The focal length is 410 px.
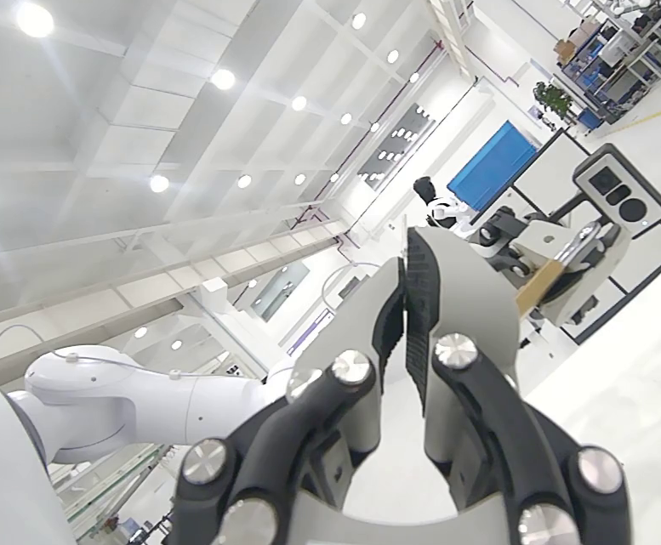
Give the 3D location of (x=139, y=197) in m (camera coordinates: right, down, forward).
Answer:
(-1.799, -0.720, 4.008)

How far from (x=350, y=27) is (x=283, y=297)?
3470 millimetres

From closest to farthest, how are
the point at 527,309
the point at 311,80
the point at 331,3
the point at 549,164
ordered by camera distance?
the point at 527,309 < the point at 549,164 < the point at 331,3 < the point at 311,80

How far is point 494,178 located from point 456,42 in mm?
3981

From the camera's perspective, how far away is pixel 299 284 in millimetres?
5707

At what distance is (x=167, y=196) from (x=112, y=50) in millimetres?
1640

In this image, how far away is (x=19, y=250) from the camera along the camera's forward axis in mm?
3473

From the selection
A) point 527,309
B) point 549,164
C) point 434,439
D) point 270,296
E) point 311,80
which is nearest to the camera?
point 434,439

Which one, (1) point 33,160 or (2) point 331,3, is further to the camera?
(2) point 331,3

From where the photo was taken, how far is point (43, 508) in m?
0.402

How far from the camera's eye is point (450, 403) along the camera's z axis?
82mm

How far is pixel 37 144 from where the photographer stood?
9.754 ft

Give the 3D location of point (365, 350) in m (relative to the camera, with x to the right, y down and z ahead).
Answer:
(0.009, 0.018, 0.095)

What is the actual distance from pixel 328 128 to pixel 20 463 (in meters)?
5.404

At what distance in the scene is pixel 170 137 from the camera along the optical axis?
367.7cm

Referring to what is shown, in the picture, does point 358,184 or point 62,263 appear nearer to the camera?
point 62,263

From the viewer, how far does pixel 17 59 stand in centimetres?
246.5

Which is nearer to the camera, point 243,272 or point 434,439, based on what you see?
point 434,439

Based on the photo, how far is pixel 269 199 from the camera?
222.71 inches

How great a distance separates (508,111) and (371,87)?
1.975 meters

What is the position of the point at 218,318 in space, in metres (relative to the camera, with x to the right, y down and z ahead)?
(-1.319, 0.543, 5.055)

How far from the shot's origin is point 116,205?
3897mm

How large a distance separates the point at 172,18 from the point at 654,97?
5295 mm
